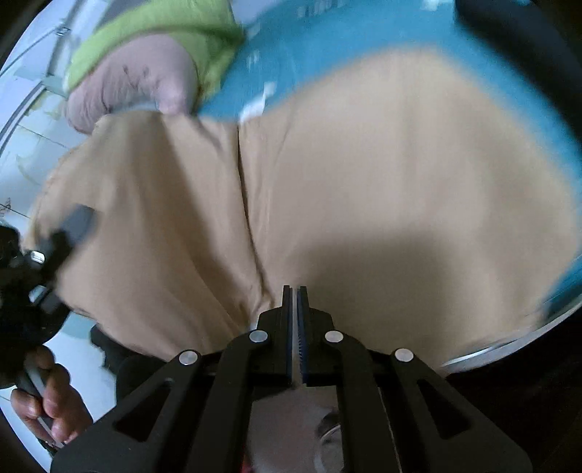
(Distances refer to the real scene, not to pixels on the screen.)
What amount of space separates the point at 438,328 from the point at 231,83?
1.946 feet

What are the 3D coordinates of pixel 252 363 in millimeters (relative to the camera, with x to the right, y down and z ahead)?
(-13, 43, 67)

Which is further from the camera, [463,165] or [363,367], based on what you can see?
[463,165]

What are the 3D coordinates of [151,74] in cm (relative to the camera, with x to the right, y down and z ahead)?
(-35.2, -40.8, 36.7)

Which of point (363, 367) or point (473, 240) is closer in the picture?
point (363, 367)

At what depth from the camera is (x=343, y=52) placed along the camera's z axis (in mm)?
239

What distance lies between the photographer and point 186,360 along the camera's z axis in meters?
0.063

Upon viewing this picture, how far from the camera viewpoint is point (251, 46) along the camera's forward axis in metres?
0.479

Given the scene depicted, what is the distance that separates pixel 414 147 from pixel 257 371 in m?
0.160

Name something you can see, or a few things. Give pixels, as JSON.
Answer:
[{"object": "green garment", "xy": [151, 16]}]

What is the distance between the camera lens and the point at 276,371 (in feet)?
0.210

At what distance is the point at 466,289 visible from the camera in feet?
0.352

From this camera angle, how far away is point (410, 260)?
0.128 m

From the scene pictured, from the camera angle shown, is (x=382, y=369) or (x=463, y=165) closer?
(x=382, y=369)

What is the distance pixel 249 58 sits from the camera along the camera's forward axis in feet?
1.450

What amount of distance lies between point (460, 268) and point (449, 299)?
0.021 m

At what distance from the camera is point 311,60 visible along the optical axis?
276mm

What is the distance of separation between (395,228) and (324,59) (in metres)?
0.292
